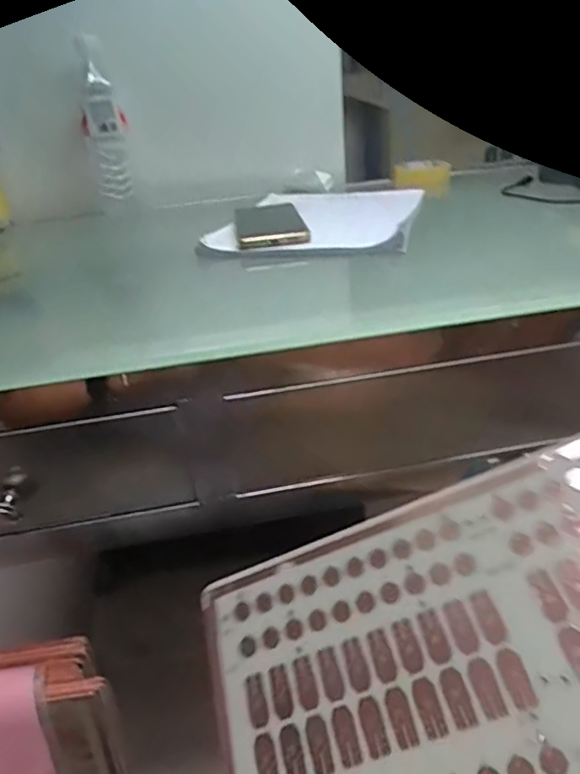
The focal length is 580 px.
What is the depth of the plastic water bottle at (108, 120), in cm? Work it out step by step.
Edges: (78, 34), (124, 201)
Actual size ≈ 24.8 cm
Apparent size = √((124 − 78)² + (201 − 34)²) = 173 px
Distance = focal length × actual size ÷ apparent size = 580 × 24.8 ÷ 173 = 83.1 cm
